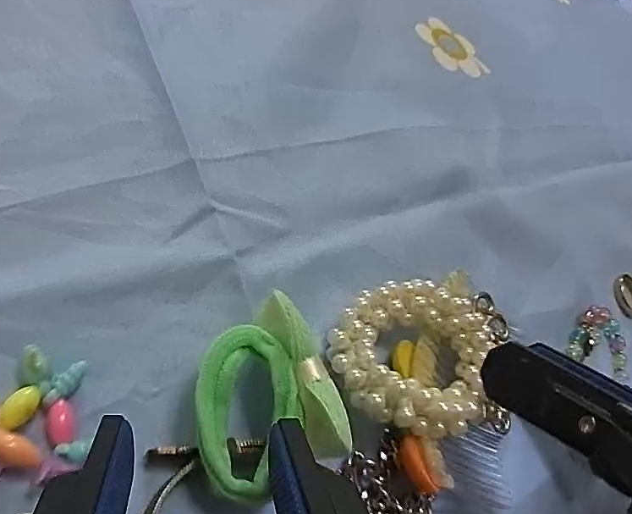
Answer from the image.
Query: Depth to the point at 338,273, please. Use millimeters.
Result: about 176 mm
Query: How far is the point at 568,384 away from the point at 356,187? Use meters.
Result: about 0.105 m
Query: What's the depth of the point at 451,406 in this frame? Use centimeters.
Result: about 15.3 cm
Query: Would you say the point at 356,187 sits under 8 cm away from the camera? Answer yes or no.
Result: no
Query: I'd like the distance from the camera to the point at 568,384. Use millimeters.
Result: about 134 mm
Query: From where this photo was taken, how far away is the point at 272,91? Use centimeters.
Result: about 20.2 cm
